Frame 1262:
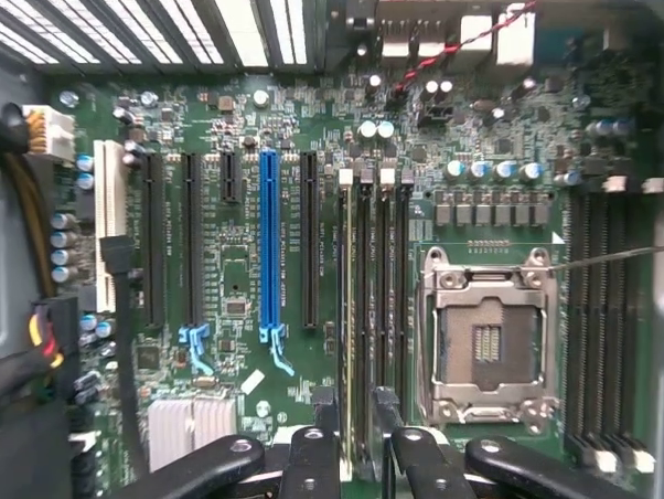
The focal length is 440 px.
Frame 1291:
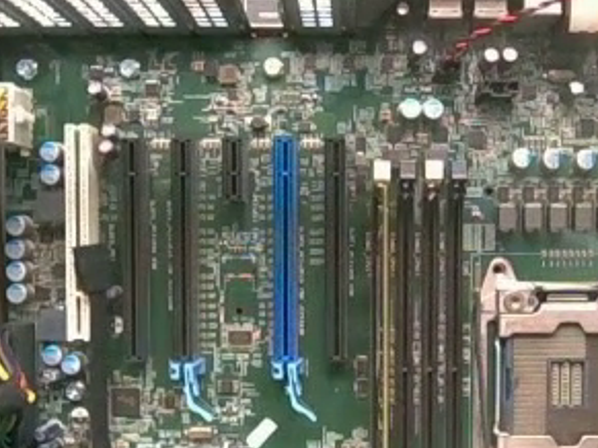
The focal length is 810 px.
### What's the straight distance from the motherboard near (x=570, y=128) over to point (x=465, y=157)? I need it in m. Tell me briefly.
Straight line: 0.045 m.

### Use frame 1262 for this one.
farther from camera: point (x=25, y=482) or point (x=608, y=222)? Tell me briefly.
Point (x=608, y=222) is further away.

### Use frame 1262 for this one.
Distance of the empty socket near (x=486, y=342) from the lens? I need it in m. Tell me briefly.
0.232 m.

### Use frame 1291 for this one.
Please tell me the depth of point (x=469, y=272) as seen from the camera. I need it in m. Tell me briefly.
Approximately 0.329 m.

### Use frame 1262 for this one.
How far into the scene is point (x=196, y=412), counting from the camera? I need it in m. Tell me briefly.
About 0.222 m from the camera.

